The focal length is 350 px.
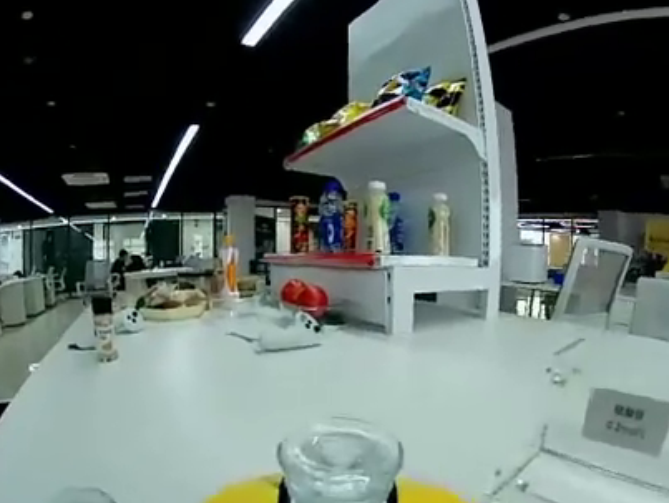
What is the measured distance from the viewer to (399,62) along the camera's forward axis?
1.198 meters

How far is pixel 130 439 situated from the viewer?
0.865ft

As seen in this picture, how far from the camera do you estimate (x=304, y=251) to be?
4.081ft

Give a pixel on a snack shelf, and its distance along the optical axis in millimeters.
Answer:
(409, 211), 1106 millimeters

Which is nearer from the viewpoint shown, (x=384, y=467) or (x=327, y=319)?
(x=384, y=467)

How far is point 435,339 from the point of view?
695 mm

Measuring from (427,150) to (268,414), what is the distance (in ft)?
2.830

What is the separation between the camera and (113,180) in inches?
239.41

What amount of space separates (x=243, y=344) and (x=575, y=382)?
1.945 feet

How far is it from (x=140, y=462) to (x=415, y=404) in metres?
0.304

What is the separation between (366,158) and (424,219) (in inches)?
11.20

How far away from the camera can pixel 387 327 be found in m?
0.734

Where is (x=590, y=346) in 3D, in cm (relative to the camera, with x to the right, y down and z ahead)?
(55.7, 18.0, 59.3)

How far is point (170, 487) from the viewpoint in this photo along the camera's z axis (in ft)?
0.659

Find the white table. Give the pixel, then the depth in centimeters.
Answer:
[209, 407], 35.5 centimeters

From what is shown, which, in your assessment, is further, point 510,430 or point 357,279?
point 357,279

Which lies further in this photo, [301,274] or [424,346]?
[301,274]

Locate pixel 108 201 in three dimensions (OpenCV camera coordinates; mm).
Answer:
(-4741, -1251, 6289)

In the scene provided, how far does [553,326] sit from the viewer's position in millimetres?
822
